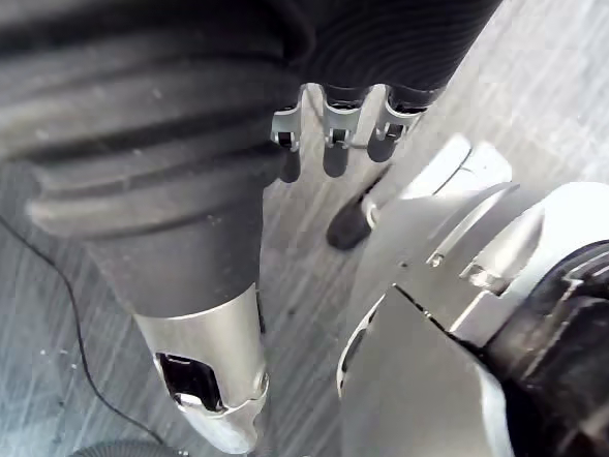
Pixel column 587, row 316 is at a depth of 93 millimetres.
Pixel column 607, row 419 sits 75 millimetres from the camera.
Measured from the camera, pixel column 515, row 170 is 545 millimetres away.
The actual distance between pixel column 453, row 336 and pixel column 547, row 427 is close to 36 millimetres.
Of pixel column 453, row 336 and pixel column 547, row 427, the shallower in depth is pixel column 547, row 427.
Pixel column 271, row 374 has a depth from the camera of 684 millimetres.
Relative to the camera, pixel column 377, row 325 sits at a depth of 162 millimetres.
